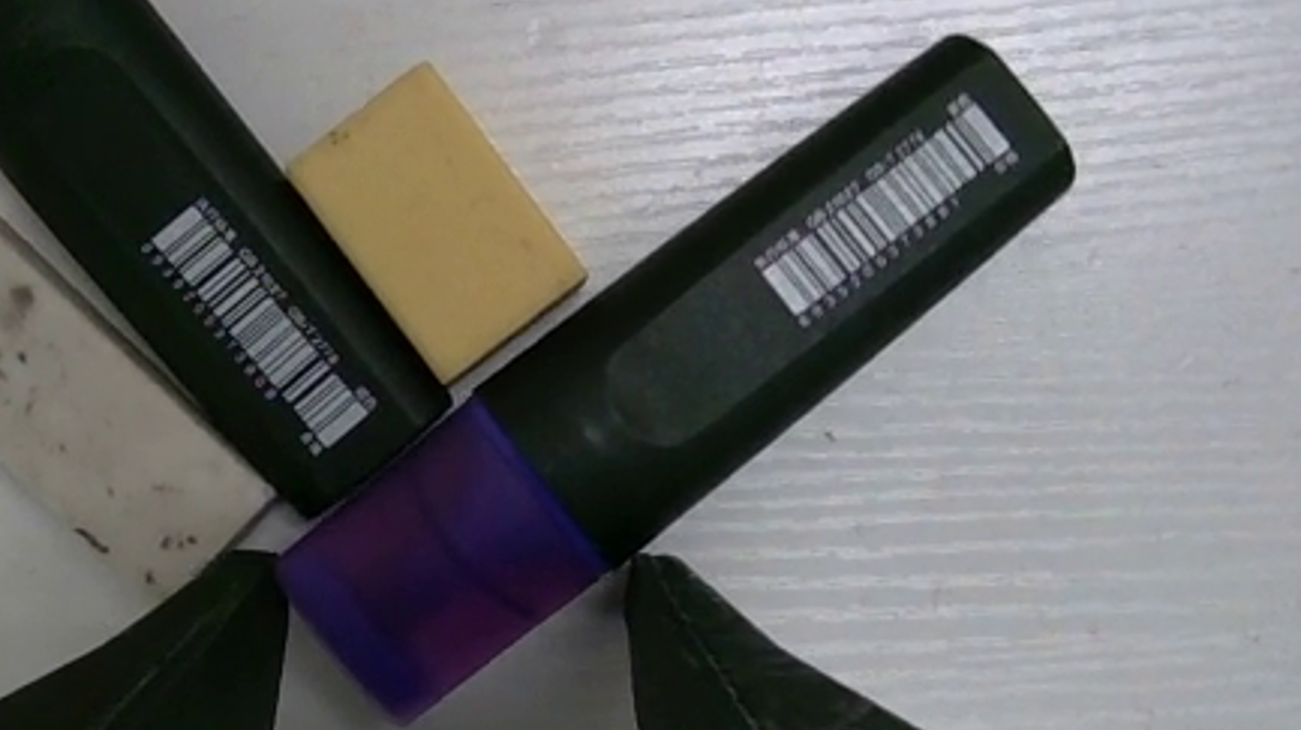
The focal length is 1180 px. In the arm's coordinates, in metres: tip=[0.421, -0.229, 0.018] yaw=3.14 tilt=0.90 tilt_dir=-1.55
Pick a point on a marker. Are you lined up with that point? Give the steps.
Marker: at (740, 325)
Spot straight below the gripper: (452, 577)
Offset right in the image: about 0.035 m
Offset up in the image: about 0.029 m
Image right, in the arm's axes = (cos(yaw), sin(yaw)) = (cos(3.14), sin(3.14)) = (-1.000, 0.002)
Image up, in the arm's axes = (-sin(yaw), cos(yaw)) = (-0.002, -1.000)
Move = offset right * image right + offset up * image up = 0.035 * (-1.000, 0.002) + 0.029 * (-0.002, -1.000) = (-0.035, -0.029) m
New position = tip + move = (0.421, -0.229) + (-0.035, -0.029) = (0.386, -0.258) m
Length of the move = sqrt((-0.035)^2 + (-0.029)^2) = 0.045 m
Lined up (within 0.02 m)? 0.045 >= 0.02, so no
